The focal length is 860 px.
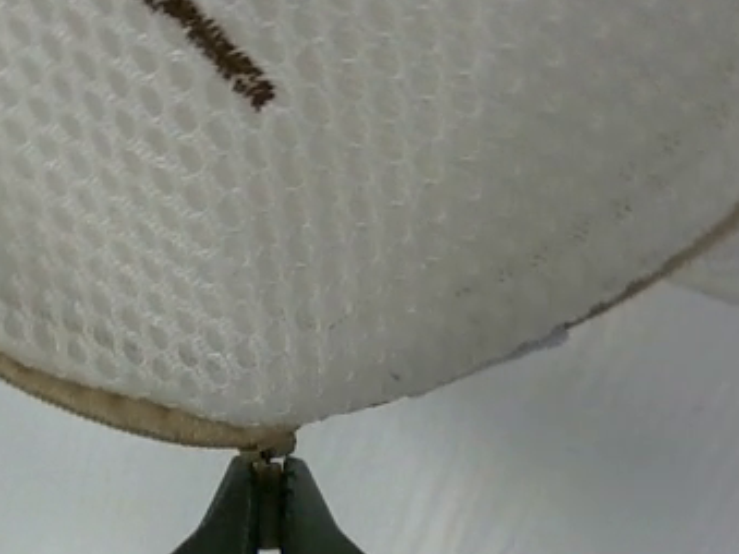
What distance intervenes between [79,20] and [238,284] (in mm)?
38

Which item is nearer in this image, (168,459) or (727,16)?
(727,16)

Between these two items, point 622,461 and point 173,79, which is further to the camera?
point 622,461

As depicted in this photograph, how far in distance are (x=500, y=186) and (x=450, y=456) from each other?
4.28 inches

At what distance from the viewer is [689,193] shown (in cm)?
11.6

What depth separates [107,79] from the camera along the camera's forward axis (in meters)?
0.103

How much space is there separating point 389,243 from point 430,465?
4.20 inches

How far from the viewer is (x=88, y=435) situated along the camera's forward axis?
21.8 centimetres

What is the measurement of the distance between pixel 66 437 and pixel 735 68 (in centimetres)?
17.9

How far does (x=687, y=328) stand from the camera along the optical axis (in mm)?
195

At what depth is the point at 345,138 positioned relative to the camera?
0.358 ft

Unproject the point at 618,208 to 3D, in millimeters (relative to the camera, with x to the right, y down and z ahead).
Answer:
(32, -9, 116)

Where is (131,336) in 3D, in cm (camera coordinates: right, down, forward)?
(-3.3, 0.8, 11.6)

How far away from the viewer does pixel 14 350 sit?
11.6 cm

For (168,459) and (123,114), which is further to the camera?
(168,459)

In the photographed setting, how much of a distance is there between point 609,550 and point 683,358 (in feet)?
0.165

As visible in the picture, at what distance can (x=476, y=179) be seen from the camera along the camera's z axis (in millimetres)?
113

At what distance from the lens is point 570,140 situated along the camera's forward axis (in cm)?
11.2

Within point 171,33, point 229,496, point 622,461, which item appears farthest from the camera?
point 622,461

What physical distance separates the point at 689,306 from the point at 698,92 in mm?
93

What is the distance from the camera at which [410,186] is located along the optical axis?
113mm

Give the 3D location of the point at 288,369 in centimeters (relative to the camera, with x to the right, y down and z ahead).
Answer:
(-1.2, 1.3, 12.1)

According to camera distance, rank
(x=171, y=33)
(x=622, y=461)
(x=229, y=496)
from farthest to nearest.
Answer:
(x=622, y=461) > (x=229, y=496) > (x=171, y=33)
